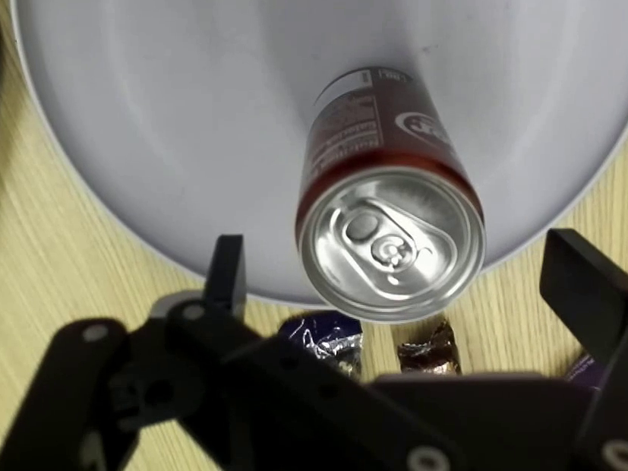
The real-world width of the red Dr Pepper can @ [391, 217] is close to 5.3 centimetres.
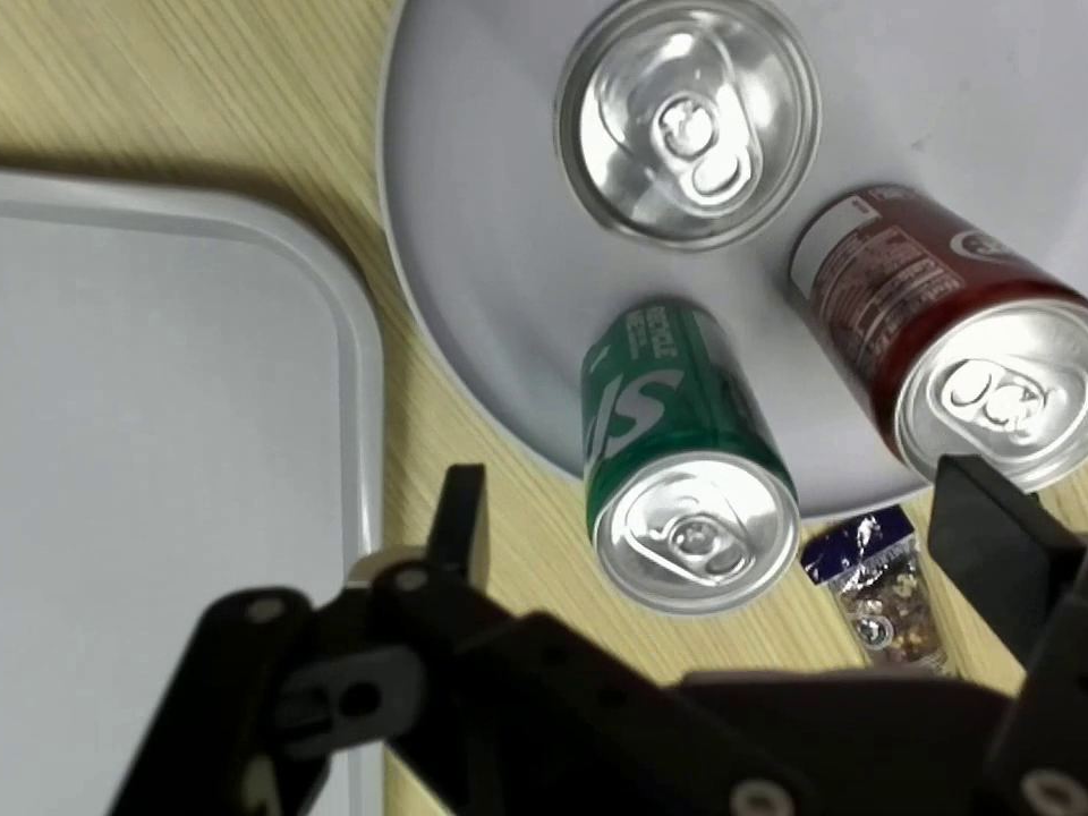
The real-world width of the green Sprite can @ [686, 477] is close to 5.2 centimetres.
